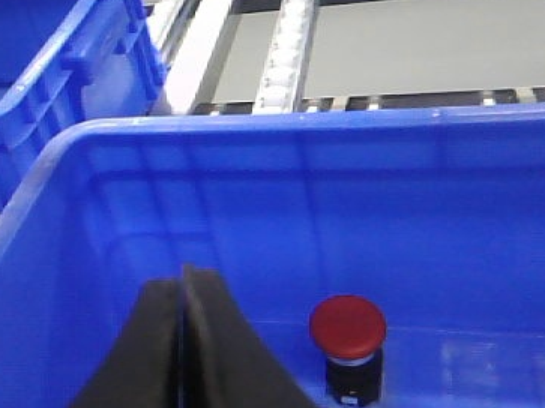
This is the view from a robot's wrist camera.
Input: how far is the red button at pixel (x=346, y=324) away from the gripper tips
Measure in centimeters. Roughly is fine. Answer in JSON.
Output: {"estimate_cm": 29}
